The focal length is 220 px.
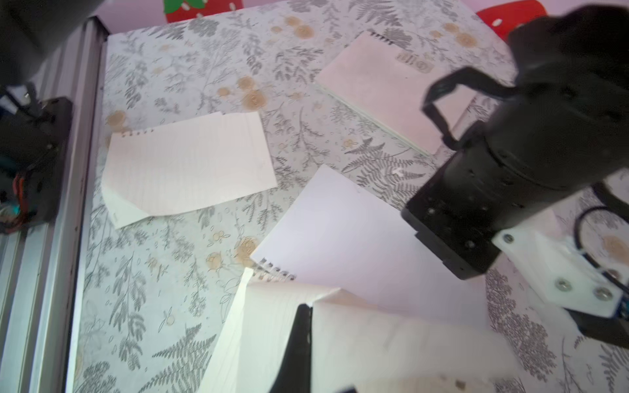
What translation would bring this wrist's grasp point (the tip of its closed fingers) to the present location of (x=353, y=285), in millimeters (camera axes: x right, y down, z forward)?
(46, 44, 146)

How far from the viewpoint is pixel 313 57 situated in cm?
39.7

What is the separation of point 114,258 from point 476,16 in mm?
718

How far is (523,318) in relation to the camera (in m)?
0.228

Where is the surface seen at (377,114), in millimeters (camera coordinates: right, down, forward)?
(103, -111, 338)

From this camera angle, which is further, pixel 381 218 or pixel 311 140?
pixel 311 140

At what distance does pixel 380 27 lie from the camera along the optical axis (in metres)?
0.431

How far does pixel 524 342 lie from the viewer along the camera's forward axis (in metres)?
0.219

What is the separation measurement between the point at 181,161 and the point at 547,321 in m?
0.462

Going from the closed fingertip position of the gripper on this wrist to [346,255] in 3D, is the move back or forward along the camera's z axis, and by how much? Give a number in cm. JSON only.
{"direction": "forward", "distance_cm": 15.9}

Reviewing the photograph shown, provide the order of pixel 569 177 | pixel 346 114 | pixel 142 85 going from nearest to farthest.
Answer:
pixel 569 177
pixel 346 114
pixel 142 85

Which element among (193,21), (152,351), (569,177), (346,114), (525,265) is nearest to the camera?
(569,177)

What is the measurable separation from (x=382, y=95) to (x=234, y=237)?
0.298 m

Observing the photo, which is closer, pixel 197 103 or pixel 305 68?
pixel 197 103

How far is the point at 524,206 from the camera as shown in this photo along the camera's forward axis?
125 mm

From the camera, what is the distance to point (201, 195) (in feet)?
0.939

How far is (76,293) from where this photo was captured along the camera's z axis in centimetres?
24.0

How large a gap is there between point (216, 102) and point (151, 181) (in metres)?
0.148

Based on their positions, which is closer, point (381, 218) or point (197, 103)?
point (381, 218)

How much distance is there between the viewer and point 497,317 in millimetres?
228

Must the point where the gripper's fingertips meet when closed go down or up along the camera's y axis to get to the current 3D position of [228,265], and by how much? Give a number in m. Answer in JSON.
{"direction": "down", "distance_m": 0.027}

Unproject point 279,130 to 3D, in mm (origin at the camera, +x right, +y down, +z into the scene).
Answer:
(-46, -86, 329)

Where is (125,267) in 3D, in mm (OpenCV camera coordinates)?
(-211, 80, 250)

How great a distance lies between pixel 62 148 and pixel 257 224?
0.992 ft

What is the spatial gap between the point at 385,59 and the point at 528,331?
397mm

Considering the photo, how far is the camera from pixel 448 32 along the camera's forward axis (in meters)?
0.423

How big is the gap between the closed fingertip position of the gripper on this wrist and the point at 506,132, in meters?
0.125
